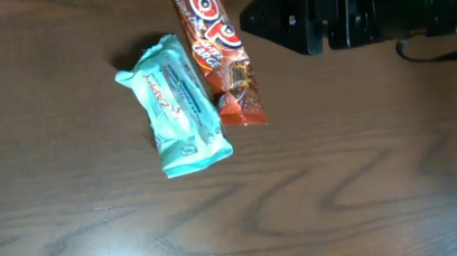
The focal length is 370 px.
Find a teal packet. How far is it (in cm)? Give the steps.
Position in the image: (162, 81)
Edge pixels: (144, 54), (204, 168)
Apparent size = √((204 − 144)² + (168 − 54)²) = 129 px
Physical size ≈ 11.1 cm
Depth = focal length × physical size ÷ apparent size = 370 × 11.1 ÷ 129 = 31.8 cm
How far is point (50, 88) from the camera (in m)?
0.321
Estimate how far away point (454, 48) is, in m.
0.433
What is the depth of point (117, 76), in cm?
30.1
